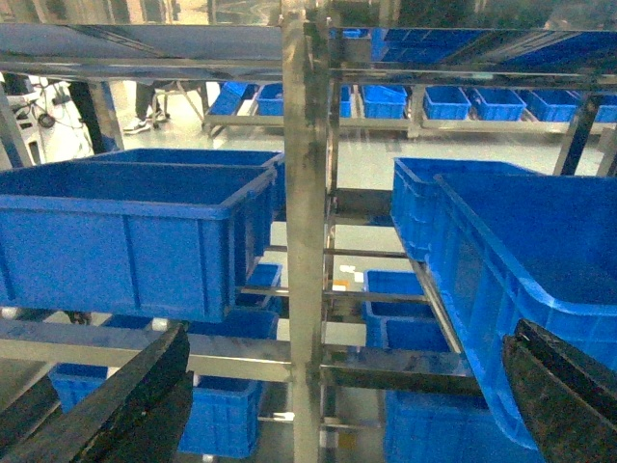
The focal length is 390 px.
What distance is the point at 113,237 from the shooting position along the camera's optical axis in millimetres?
504

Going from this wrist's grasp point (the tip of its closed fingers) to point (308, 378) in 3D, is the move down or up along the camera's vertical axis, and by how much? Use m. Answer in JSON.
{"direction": "down", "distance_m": 0.153}

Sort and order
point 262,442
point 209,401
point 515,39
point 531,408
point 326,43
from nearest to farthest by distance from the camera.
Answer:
point 531,408 < point 326,43 < point 515,39 < point 209,401 < point 262,442

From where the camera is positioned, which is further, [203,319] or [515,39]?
[203,319]

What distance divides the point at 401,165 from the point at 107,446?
3.110ft

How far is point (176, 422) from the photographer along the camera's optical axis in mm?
92

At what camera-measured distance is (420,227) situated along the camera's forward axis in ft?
2.508

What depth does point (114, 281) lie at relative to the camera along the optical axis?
530mm

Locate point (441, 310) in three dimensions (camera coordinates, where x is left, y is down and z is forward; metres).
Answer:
(-0.199, 0.110, 0.626)

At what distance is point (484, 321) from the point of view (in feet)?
1.429

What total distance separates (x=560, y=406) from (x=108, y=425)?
8.9cm

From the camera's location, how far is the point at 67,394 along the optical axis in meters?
0.790

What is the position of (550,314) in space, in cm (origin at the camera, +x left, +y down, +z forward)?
(-18.5, 5.8, 30.7)

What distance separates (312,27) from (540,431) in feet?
0.980

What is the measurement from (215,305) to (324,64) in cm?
35.1

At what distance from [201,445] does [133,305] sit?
42.5 cm

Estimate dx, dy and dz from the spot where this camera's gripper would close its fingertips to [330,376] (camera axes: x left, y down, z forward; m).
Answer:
(-0.008, 0.148, 0.393)

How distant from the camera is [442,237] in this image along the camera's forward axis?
2.135 ft

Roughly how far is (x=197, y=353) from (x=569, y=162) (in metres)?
1.043

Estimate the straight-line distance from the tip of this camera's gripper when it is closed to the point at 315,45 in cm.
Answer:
26.8

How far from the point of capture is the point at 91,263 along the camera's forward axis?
52.5 cm

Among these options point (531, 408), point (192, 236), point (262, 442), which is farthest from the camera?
point (262, 442)

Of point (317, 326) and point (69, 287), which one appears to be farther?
point (69, 287)

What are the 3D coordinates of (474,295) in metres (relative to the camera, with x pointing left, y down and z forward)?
(-0.192, 0.065, 0.473)

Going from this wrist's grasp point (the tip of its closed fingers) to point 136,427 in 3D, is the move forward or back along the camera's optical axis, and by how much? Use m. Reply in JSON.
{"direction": "back", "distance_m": 0.025}

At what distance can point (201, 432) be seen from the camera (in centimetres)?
78.7
